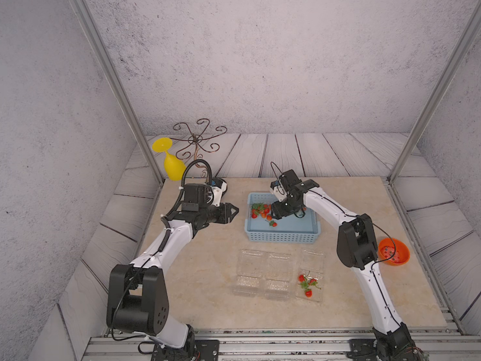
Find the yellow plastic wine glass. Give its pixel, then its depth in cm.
(172, 165), 95.4 cm
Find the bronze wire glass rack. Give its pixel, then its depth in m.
(196, 140), 0.939 m
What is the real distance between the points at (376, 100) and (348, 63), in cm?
20.2
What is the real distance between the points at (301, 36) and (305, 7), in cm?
7.4
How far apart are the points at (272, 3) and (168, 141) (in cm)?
56.2
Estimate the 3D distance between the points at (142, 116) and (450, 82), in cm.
118.2
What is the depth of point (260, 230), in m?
1.064
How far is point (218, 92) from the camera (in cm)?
94.0
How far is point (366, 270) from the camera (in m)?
0.644
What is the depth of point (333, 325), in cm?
80.3
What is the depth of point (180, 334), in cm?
62.2
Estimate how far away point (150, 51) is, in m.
0.830
